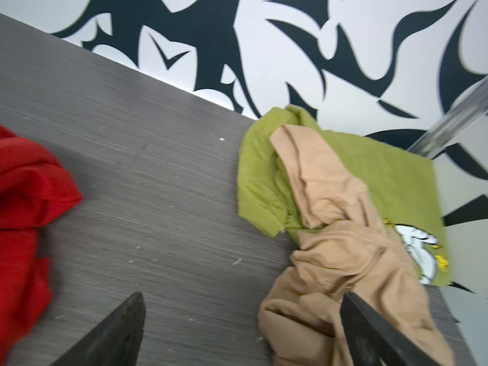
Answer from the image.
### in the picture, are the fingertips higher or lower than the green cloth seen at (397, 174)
lower

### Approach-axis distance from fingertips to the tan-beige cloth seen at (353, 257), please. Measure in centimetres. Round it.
10 centimetres

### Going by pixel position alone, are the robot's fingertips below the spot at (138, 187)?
yes

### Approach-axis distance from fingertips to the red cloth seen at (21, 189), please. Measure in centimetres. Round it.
9 centimetres

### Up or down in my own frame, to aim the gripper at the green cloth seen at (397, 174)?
down

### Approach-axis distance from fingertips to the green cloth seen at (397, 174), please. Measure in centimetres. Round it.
31 centimetres

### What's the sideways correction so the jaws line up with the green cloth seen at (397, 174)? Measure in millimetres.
309 millimetres to the right

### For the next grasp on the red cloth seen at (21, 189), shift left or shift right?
left

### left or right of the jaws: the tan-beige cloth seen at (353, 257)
right

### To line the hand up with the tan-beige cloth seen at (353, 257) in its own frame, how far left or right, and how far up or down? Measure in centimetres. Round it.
12 centimetres to the right, 8 centimetres down

